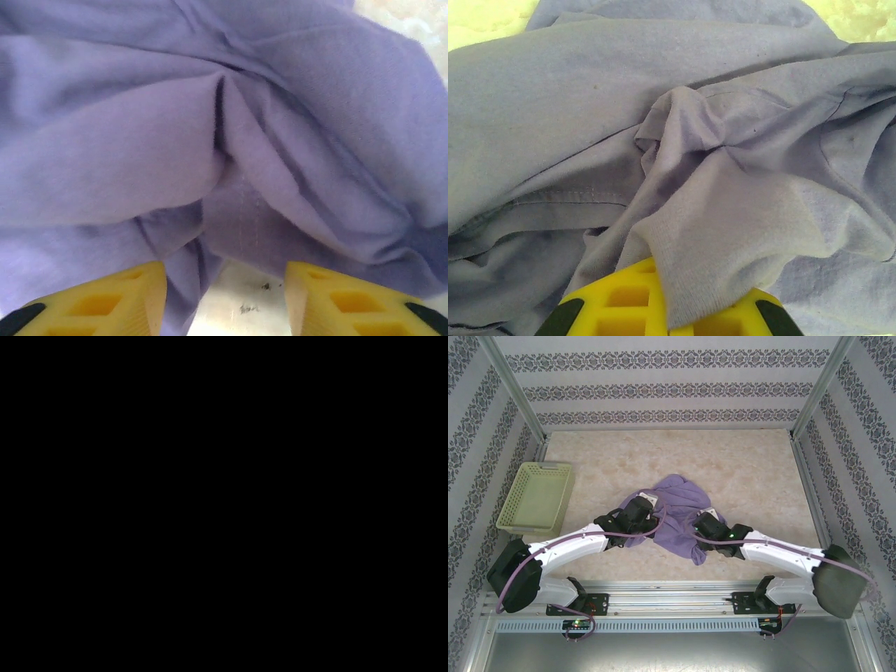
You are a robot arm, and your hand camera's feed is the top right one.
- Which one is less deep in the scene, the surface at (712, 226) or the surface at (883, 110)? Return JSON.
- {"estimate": "surface at (712, 226)"}
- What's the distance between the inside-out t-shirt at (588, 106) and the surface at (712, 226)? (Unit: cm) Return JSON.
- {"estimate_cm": 11.0}
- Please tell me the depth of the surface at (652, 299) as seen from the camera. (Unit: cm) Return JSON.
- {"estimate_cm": 6.6}
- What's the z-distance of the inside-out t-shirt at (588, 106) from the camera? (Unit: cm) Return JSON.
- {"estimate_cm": 15.8}
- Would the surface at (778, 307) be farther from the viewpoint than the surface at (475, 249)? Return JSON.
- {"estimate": false}
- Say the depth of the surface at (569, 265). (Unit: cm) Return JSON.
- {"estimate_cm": 14.6}
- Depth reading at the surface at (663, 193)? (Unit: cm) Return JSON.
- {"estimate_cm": 13.6}
